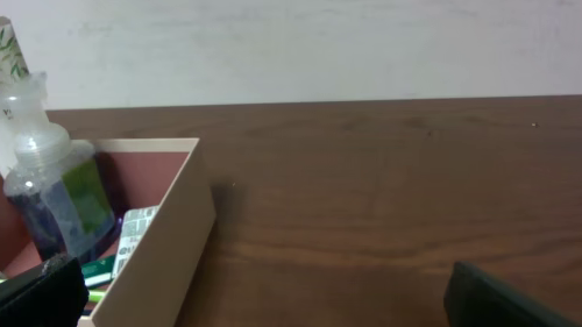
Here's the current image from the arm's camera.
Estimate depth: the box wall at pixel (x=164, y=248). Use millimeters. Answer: about 264 mm
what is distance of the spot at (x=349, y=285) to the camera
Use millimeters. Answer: about 306 mm
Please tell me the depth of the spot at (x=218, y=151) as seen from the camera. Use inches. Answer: about 19.7 in
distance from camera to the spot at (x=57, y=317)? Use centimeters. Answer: about 8.1 cm
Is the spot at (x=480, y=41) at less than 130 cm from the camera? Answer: yes
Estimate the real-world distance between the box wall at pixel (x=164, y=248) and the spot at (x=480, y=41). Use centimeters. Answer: about 50.2 cm
